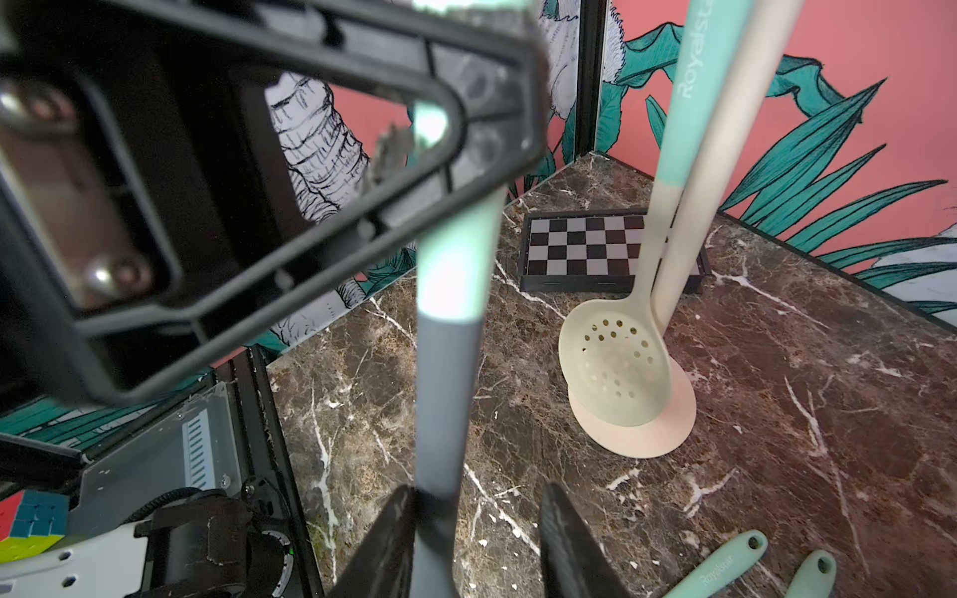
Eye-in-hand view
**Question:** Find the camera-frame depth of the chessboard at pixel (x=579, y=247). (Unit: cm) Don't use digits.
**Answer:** forty-nine centimetres

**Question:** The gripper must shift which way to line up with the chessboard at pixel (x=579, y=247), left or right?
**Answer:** right

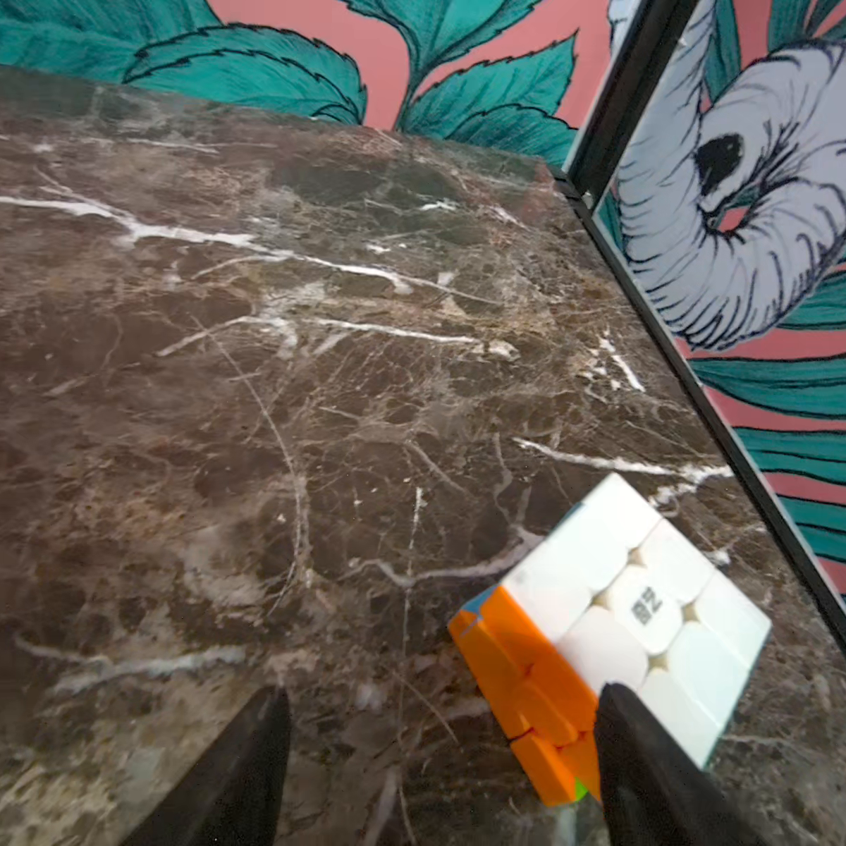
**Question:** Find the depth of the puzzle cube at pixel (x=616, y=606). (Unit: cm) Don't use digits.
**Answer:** twelve centimetres

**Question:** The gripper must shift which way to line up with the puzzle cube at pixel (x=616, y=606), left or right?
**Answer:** right

